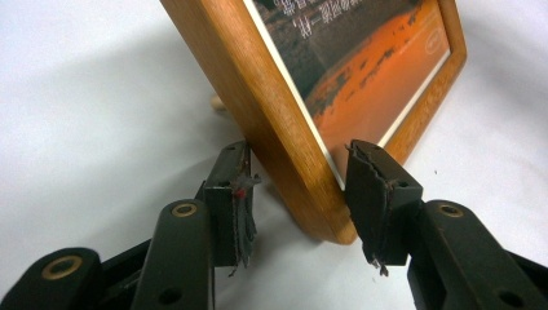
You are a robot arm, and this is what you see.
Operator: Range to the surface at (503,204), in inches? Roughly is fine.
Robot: Depth: 6 in.
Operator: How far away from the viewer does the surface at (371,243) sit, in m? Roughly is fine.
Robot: Depth: 0.08 m.
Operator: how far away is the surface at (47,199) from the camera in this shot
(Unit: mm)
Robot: Depth: 101 mm.
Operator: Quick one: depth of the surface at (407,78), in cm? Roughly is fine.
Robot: Depth: 14 cm.
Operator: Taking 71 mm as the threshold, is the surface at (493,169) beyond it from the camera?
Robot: Yes
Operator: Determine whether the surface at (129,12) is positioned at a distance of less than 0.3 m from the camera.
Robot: Yes
